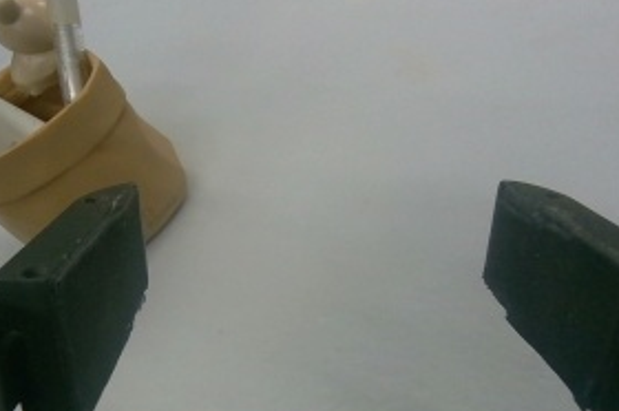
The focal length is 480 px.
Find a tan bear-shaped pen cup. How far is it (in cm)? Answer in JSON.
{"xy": [96, 149], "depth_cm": 18.7}
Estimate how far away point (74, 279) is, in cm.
7.1
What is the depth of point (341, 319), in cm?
17.8
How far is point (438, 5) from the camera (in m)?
0.290
